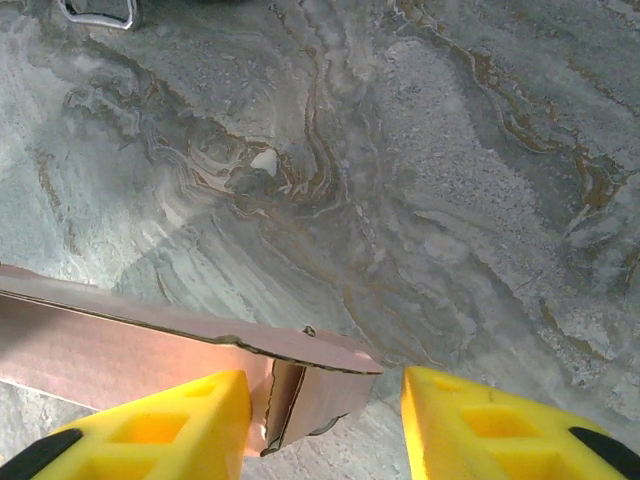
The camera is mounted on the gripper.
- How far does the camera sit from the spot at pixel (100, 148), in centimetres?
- 32.4 cm
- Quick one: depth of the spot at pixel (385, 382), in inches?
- 8.3 in
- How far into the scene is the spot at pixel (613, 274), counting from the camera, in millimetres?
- 194 mm
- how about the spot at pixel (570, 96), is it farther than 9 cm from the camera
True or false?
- true
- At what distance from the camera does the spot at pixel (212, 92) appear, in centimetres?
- 30.5 cm
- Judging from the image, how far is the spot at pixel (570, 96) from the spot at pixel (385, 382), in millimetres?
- 195 mm
